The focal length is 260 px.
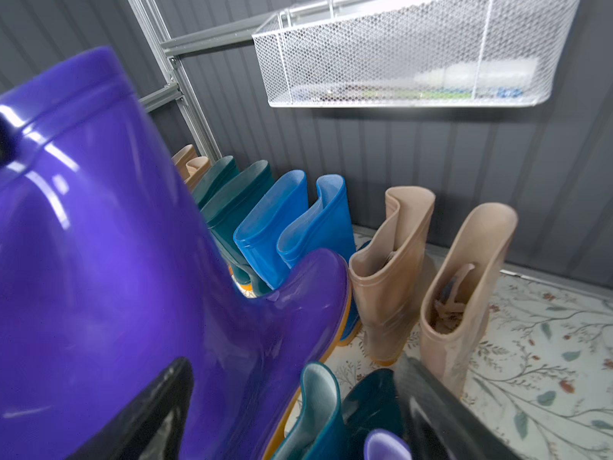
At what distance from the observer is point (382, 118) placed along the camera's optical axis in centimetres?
50.7

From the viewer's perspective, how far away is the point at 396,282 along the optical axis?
1.053 ft

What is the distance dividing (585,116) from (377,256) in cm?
34.5

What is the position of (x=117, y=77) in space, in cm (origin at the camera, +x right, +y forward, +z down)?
(-8.4, 11.0, -6.3)

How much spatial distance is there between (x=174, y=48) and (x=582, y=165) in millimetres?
871

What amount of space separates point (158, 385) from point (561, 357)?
1.874 feet

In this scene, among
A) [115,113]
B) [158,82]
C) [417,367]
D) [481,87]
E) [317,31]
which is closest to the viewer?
[417,367]

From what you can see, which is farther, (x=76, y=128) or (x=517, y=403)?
(x=517, y=403)

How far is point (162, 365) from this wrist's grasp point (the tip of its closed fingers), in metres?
0.096

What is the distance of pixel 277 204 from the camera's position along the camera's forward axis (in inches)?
15.55

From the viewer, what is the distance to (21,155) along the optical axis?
0.307 feet

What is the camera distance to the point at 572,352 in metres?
0.419

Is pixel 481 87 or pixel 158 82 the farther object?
pixel 158 82

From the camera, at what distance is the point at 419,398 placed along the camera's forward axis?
0.083m

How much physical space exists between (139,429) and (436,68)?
0.409 meters

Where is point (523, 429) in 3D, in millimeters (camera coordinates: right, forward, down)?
(297, 369, 255)

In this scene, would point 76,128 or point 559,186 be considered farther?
point 559,186

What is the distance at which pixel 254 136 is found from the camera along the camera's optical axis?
0.732 m

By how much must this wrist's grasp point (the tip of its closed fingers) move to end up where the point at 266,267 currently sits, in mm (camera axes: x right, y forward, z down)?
(-58, 286, 2)

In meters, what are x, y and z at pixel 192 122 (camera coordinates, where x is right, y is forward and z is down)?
(-0.360, 0.791, -0.315)

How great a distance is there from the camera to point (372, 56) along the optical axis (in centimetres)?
35.1

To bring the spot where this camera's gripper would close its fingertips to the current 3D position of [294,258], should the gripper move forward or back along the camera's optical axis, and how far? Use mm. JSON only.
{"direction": "forward", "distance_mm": 234}

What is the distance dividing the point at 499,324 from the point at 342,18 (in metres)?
0.521

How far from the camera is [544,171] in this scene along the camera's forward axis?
424mm

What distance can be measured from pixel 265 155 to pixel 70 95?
26.93 inches

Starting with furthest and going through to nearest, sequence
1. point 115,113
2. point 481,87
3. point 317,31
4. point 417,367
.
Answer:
point 317,31 → point 481,87 → point 115,113 → point 417,367

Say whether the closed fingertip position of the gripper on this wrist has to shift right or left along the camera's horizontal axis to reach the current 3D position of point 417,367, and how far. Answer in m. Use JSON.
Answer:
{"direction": "right", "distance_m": 0.039}
